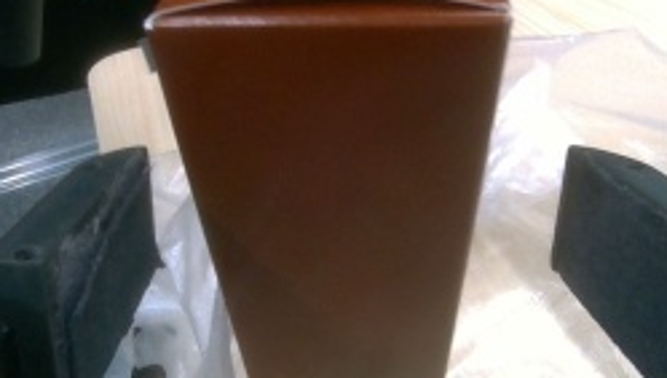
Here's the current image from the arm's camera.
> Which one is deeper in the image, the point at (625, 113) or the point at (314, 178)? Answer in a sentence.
Of the pair the point at (314, 178) and the point at (625, 113), the one farther out is the point at (625, 113).
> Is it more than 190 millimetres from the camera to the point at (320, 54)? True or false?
False.
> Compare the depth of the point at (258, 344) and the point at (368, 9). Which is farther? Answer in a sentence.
Looking at the point at (258, 344) and the point at (368, 9), the one further back is the point at (258, 344).
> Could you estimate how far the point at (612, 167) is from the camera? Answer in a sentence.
The point at (612, 167) sits 86 millimetres from the camera.
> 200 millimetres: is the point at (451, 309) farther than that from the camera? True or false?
False.
